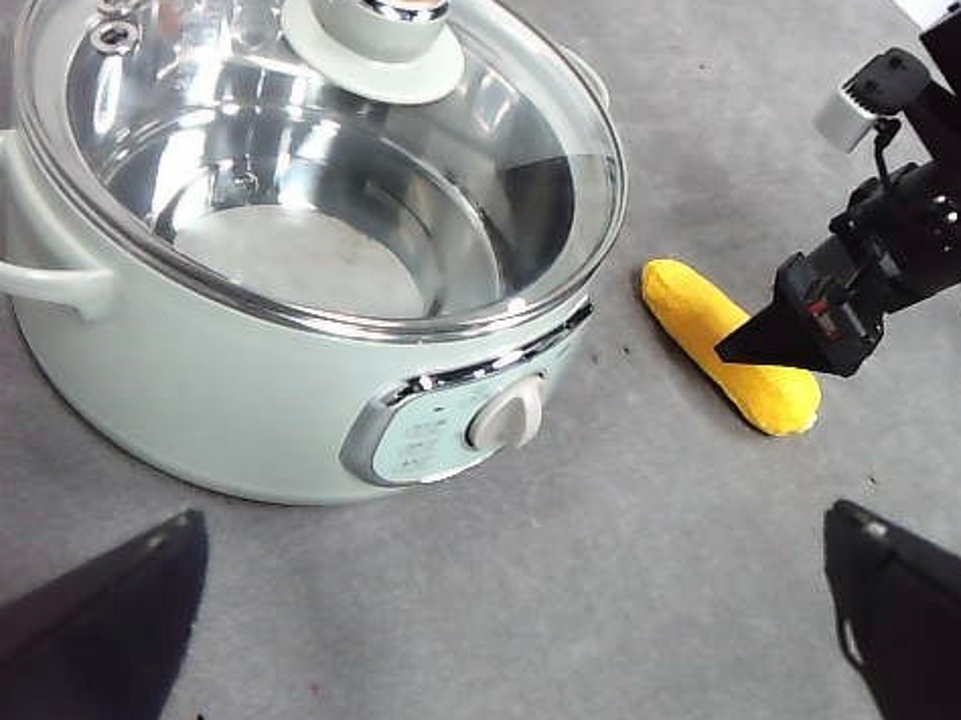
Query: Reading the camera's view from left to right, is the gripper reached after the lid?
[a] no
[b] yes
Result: b
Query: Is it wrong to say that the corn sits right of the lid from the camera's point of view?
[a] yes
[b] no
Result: b
